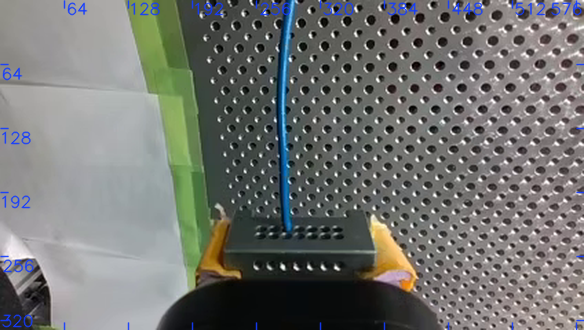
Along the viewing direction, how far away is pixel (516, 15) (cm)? 33.4 centimetres
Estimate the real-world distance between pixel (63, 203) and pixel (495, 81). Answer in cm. 52.7 centimetres
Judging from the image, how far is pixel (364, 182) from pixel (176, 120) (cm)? 20.8 centimetres
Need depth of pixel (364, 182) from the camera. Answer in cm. 43.8 centimetres
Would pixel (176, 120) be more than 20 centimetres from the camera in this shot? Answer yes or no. Yes
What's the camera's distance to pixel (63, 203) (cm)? 55.0 centimetres
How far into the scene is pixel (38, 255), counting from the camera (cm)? 63.1 centimetres
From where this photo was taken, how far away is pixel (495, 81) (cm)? 36.2 centimetres
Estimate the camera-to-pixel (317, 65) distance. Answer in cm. 38.2 centimetres
